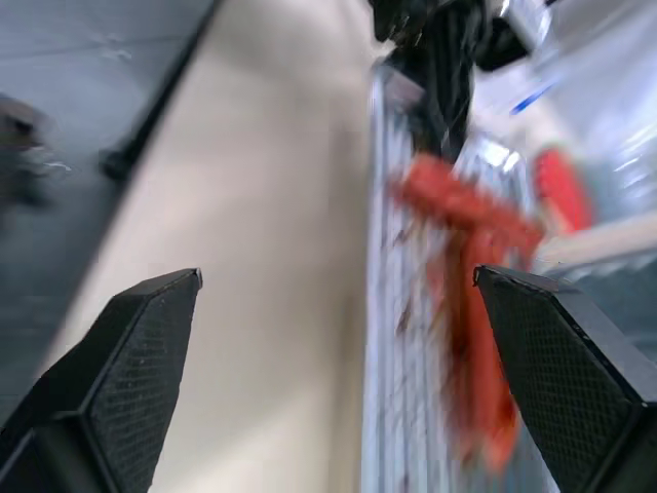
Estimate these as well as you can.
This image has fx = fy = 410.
- Distance from camera to the surface at 306,24 minus distance to the surface at 168,187: what is it, in mm? Reply in plain English.
- The surface at 306,24 sits 138 millimeters further back.
- Quick one: the surface at 197,97 or the surface at 107,391, which is farther out from the camera? Reply in plain English.
- I think the surface at 197,97.
- Depth of the surface at 110,348 from the viewer, in mm? Reply in plain English.
- Maybe 62 millimeters.
- For the log: distance between the surface at 110,348 and the surface at 150,337, in mm? Reply in plain English.
- roughly 11 millimeters
